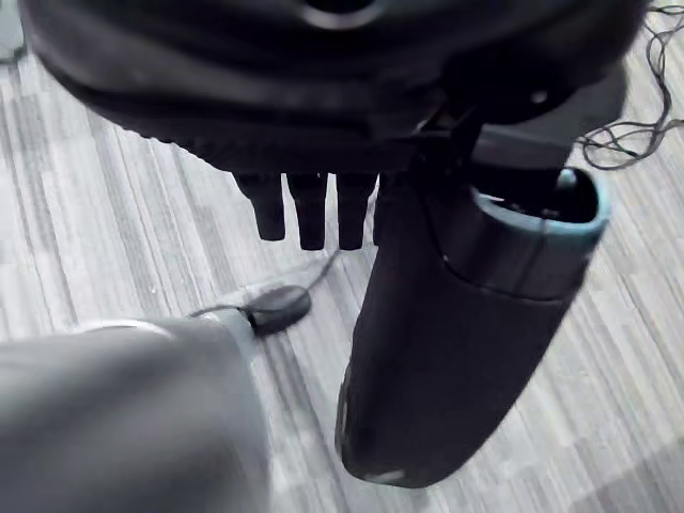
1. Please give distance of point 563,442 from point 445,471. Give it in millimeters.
641
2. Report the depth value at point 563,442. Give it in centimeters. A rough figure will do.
62
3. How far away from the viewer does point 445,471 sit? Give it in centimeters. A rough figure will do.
14
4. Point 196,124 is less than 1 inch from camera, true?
No
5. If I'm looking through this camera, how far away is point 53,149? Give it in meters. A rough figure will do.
0.59
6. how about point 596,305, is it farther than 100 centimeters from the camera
No
